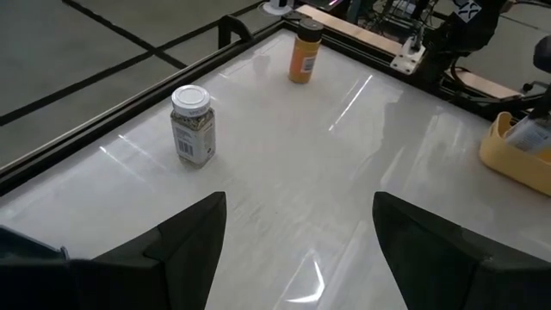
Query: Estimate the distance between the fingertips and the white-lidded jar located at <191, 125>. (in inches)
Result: 10.2
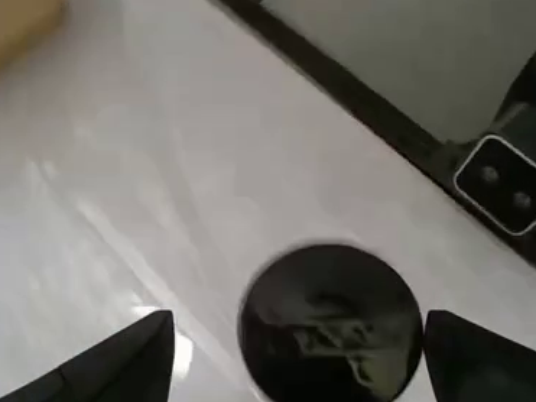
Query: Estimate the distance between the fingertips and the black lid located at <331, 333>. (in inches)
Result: 0.3
